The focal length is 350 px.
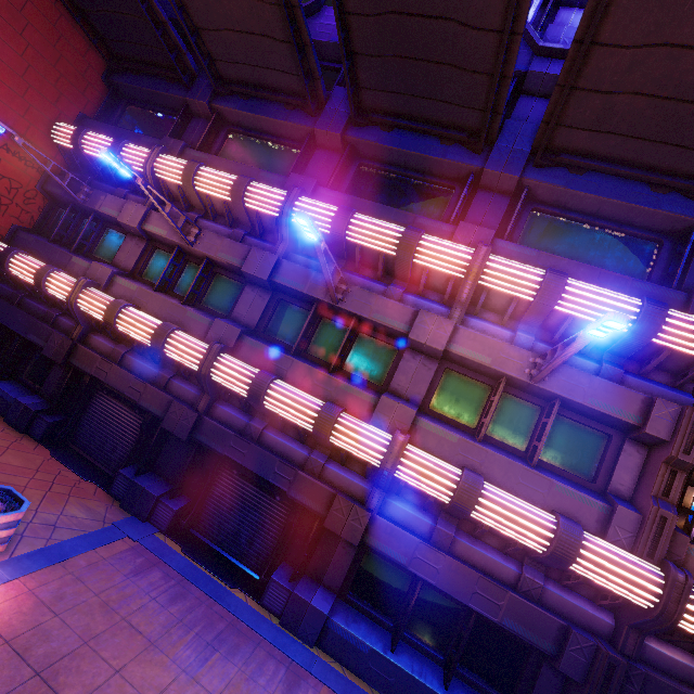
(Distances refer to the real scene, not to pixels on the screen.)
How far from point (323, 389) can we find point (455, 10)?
8.19 m

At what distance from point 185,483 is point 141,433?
2010 mm

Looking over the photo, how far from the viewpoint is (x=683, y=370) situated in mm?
7184

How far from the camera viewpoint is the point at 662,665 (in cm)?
639

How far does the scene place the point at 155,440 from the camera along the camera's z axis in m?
9.49

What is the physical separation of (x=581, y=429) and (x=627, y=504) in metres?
1.59

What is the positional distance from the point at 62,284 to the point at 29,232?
409cm

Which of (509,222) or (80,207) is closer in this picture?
(509,222)

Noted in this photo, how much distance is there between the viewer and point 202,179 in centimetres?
1011

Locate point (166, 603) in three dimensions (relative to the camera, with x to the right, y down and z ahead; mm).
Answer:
(-3516, 4994, 6758)

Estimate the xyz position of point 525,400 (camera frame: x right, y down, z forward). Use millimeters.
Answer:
(4165, 1253, 8102)

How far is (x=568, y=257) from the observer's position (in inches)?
340

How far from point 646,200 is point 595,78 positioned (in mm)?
2945

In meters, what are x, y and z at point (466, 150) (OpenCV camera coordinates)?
(3.13, -5.14, 9.06)

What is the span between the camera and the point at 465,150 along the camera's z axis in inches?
357

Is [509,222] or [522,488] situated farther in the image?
[509,222]

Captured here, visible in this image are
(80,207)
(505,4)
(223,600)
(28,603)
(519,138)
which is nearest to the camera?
(28,603)

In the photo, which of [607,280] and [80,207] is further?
[80,207]

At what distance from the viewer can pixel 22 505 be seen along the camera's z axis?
6312 millimetres

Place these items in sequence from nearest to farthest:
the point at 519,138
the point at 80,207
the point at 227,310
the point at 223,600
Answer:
1. the point at 223,600
2. the point at 519,138
3. the point at 227,310
4. the point at 80,207

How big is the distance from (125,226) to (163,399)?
5.97 meters

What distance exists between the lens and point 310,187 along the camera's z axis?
31.9 ft

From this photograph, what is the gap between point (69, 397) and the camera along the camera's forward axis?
10.8 meters
